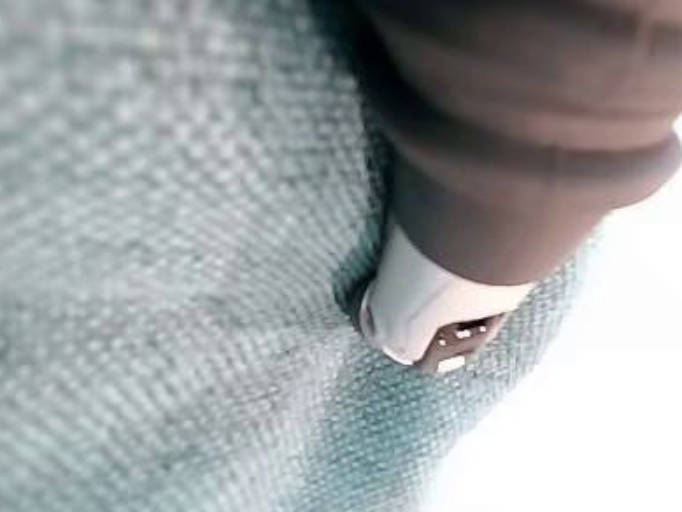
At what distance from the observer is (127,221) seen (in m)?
0.064

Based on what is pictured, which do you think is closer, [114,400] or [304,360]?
[114,400]

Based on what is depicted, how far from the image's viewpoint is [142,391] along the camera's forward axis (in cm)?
7.8

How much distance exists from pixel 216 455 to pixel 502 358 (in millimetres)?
67

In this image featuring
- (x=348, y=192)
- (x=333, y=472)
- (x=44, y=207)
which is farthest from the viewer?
(x=333, y=472)

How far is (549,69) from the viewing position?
0.183 feet

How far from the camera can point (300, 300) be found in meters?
0.090

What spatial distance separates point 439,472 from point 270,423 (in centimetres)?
5.3

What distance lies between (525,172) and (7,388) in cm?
6.8

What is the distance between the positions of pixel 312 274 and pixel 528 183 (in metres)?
0.039

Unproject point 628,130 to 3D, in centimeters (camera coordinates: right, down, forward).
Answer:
(3.4, -1.5, 6.0)

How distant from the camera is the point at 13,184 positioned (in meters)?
0.057

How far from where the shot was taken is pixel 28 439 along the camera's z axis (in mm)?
70

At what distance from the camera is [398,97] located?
0.217ft

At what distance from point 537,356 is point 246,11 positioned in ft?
0.340

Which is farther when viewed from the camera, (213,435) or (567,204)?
(213,435)

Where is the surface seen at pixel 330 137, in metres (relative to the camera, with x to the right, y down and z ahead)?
(-0.001, -0.017, 0.075)

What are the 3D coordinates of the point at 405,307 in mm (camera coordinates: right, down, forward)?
(11, 9, 88)

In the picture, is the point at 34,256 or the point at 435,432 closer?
the point at 34,256

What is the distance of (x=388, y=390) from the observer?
0.117 m

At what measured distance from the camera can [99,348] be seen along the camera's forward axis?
0.072 metres

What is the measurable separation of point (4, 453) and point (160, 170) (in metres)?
0.041

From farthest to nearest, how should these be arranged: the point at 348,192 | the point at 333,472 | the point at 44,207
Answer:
the point at 333,472
the point at 348,192
the point at 44,207
